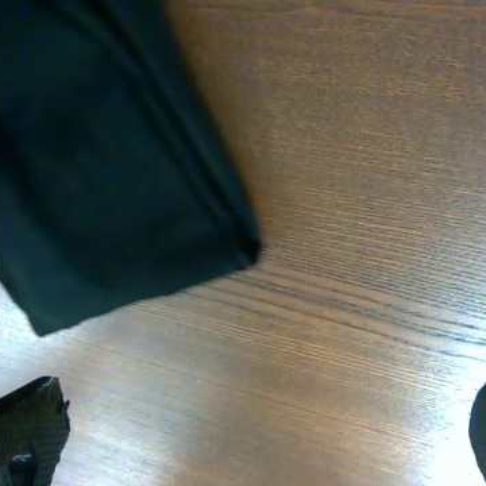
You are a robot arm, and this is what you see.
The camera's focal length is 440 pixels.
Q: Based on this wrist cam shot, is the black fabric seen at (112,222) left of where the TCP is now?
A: Yep
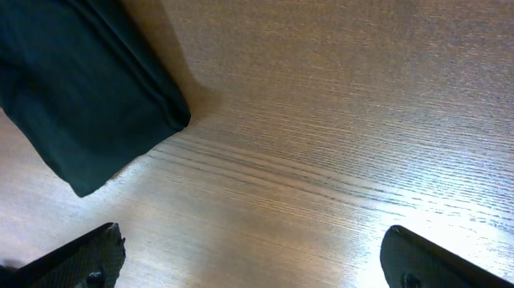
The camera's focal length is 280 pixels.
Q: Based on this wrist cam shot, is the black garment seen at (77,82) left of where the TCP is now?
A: Yep
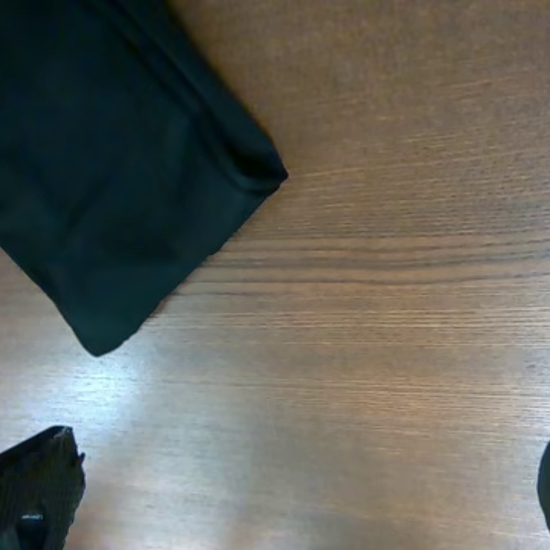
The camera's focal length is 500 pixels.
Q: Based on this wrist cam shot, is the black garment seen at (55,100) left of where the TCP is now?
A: Yep
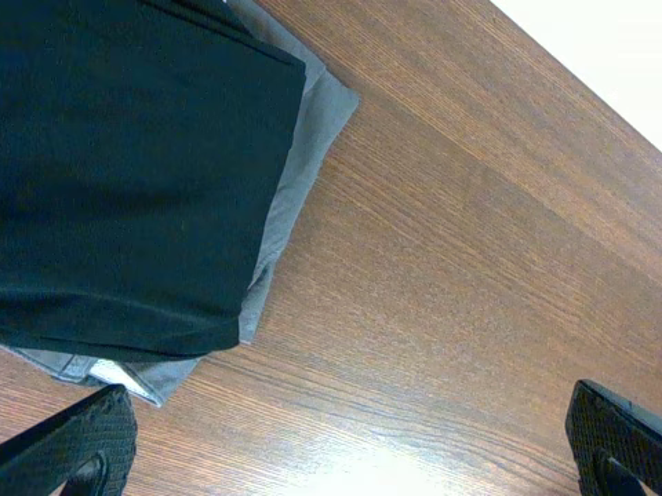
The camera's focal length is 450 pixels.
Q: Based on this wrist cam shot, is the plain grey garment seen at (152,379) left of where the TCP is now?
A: Yep
